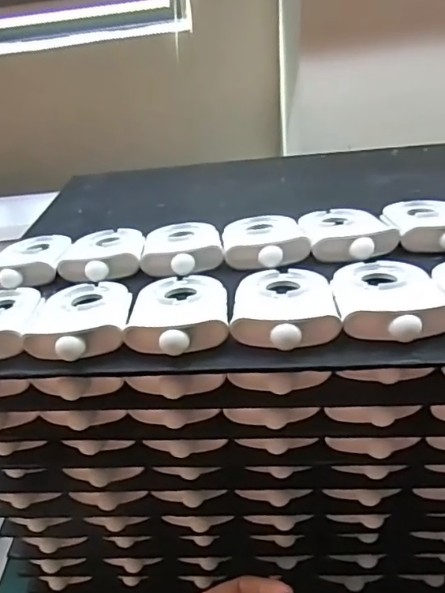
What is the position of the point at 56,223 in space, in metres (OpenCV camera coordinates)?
(-0.152, -0.067, 0.473)

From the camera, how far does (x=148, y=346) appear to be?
0.28 meters

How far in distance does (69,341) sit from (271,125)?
1.51 m

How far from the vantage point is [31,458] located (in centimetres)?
34.0

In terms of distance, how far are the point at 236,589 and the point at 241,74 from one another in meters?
1.53

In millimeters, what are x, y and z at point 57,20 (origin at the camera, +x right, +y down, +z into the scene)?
(-504, -837, 1633)

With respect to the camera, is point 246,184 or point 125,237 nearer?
point 125,237

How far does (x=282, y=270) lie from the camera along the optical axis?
0.35 m

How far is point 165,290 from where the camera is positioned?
13.24 inches

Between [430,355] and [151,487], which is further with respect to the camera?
[151,487]

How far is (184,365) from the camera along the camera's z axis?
11.09 inches

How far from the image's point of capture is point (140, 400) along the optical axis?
11.77 inches

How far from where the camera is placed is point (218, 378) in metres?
0.30

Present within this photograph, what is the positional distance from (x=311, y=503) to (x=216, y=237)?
0.20 m

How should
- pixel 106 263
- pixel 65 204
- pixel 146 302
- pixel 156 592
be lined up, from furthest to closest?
1. pixel 65 204
2. pixel 156 592
3. pixel 106 263
4. pixel 146 302

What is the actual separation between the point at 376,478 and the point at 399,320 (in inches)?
4.70

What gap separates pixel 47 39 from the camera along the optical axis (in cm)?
162.7

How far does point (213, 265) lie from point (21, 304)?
0.13 meters

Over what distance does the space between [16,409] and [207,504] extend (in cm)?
15.2

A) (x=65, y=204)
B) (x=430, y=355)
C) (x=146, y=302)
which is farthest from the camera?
(x=65, y=204)

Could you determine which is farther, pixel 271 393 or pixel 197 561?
pixel 197 561

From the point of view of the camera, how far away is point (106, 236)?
0.42 metres

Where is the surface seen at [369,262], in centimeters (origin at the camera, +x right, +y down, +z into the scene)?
(9.6, -2.1, 34.9)
